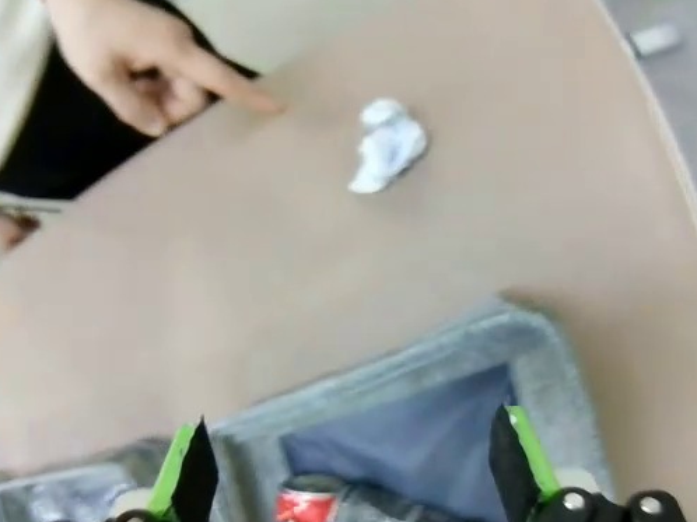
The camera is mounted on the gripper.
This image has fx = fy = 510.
shallower of pixel x=97, y=315 and the crumpled white paper ball at x=388, y=143: The crumpled white paper ball at x=388, y=143
closest between pixel x=638, y=13 and pixel x=65, y=487: Pixel x=65, y=487
depth to pixel x=622, y=333: 12.8 inches
distance between the crumpled white paper ball at x=388, y=143 and pixel x=95, y=224: 13.4 inches
depth of pixel x=95, y=224: 20.4 inches
spatial distance pixel x=454, y=426 to pixel x=622, y=333: 5.5 inches
distance camera to pixel x=454, y=426: 14.1 inches
